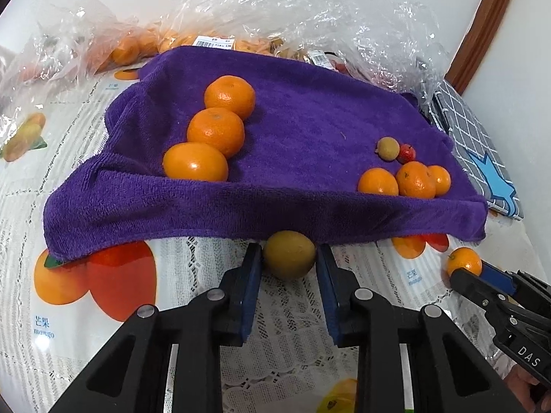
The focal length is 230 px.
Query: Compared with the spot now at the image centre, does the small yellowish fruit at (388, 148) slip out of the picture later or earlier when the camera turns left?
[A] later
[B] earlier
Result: B
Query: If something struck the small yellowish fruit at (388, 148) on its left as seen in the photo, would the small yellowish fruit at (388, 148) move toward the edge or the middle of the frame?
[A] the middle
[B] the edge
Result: B
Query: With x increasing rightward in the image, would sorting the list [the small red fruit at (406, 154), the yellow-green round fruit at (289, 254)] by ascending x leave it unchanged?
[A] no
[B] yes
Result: A
